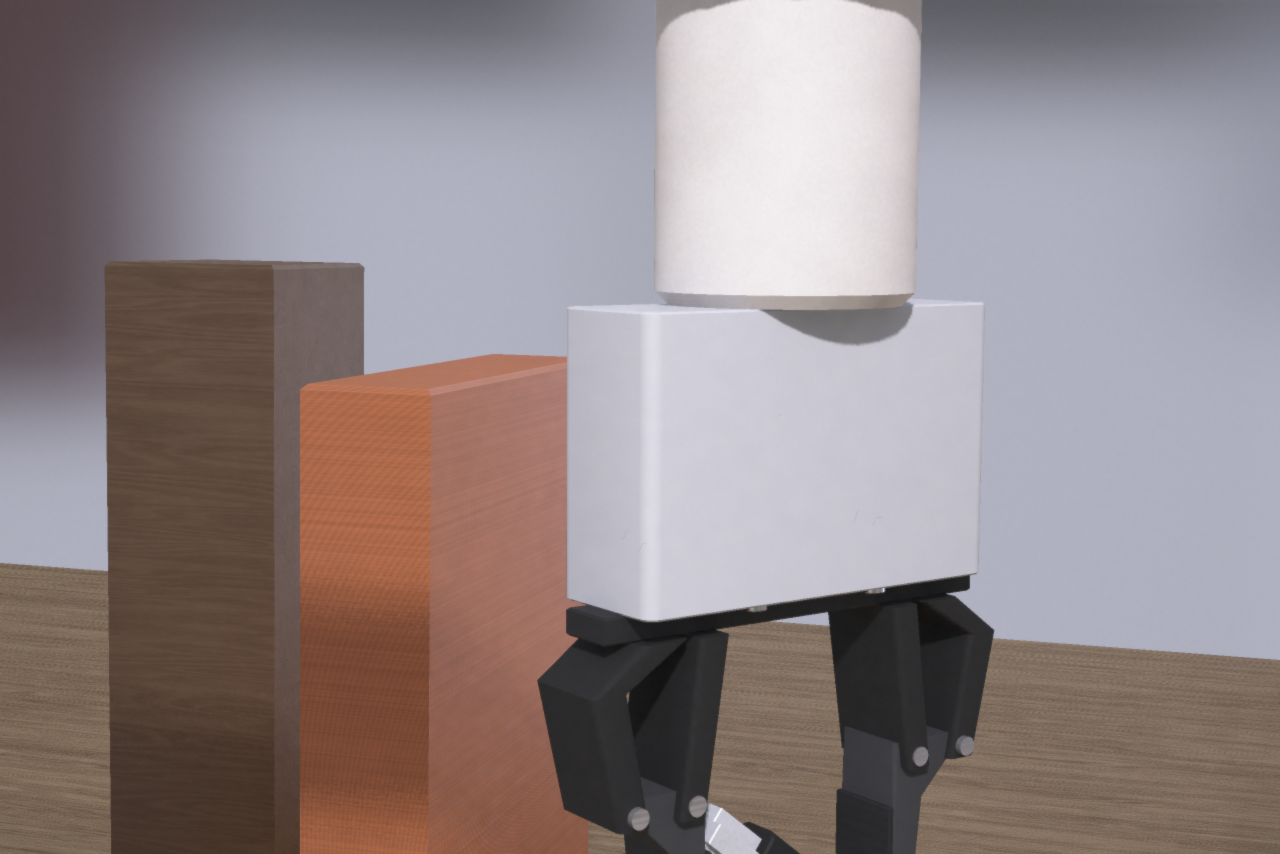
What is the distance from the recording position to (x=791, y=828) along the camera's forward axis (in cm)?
303.8

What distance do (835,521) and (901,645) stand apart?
0.130 feet

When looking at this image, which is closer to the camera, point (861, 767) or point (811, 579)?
point (811, 579)

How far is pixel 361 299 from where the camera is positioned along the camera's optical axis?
6.337 feet

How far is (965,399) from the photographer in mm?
425

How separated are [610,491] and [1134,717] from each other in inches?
141.52

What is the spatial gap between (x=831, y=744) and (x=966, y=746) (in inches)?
124.49

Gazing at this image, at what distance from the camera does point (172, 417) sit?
1.78 meters

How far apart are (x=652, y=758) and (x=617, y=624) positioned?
36 millimetres

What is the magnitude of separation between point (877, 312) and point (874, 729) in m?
0.10

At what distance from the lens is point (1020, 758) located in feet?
11.39

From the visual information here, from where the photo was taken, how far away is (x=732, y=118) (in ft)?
1.25

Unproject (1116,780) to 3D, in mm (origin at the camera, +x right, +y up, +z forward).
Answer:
(852, -632, 3342)

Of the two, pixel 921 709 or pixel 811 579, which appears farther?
pixel 921 709

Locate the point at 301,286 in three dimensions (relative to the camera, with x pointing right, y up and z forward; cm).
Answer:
(-32.5, 13.5, 179.8)

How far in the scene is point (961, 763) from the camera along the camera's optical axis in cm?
343.2

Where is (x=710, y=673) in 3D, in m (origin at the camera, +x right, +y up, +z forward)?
(0.015, -0.052, 0.393)

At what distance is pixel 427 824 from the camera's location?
4.282ft

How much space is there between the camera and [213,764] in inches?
71.19

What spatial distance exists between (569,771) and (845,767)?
8.3 centimetres
